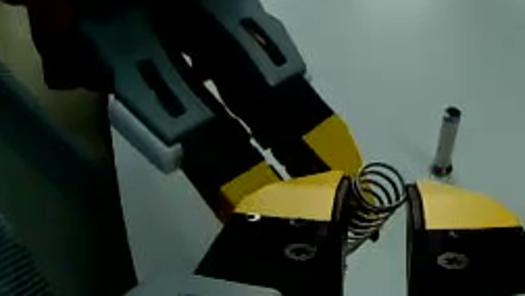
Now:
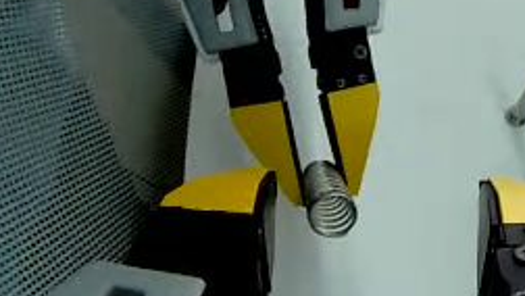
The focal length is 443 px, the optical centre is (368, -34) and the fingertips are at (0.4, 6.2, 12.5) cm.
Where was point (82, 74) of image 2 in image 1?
[16, 238]
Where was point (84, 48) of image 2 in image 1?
[11, 214]
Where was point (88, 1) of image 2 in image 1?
[4, 162]
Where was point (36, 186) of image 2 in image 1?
out of view
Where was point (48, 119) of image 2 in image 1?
out of view
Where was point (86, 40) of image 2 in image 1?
[11, 204]
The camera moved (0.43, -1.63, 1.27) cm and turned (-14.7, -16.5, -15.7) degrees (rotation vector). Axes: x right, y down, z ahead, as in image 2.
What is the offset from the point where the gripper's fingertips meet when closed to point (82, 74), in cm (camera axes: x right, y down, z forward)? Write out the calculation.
Match in image 1: (16, 238)
Lens distortion: too large to triangulate
Depth by eye ≈ 24.3 cm
Right of the camera ≈ -19.0 cm
Down from the camera ≈ 7.1 cm
From the fingertips = (right, down, depth) − fingertips = (-19.0, 7.1, 24.3) − (0.4, 6.2, 12.5) = (-19.4, 0.9, 11.8) cm
If I closed now, would that point be between the fingertips? no
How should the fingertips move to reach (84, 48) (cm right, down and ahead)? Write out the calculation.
Match in image 1: (11, 214)
Lens distortion: too large to triangulate
Depth by eye ≈ 25.2 cm
Right of the camera ≈ -19.3 cm
Down from the camera ≈ 5.6 cm
From the fingertips = (right, down, depth) − fingertips = (-19.3, 5.6, 25.2) − (0.4, 6.2, 12.5) = (-19.7, -0.6, 12.7) cm
If I closed now, would that point be between the fingertips? no
